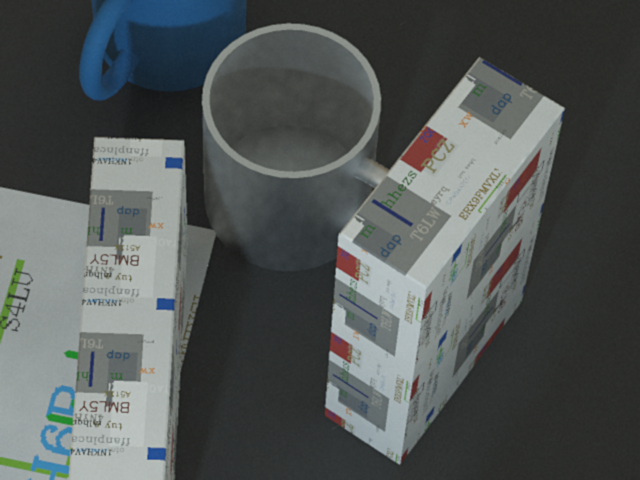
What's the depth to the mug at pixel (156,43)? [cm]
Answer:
about 117.5 cm
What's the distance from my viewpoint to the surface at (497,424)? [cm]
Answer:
about 114.0 cm
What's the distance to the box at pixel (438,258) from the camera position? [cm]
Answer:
about 98.2 cm
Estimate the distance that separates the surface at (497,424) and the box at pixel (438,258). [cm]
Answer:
about 17.8 cm
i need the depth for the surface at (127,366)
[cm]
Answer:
about 104.4 cm
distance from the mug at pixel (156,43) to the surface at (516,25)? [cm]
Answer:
about 17.8 cm
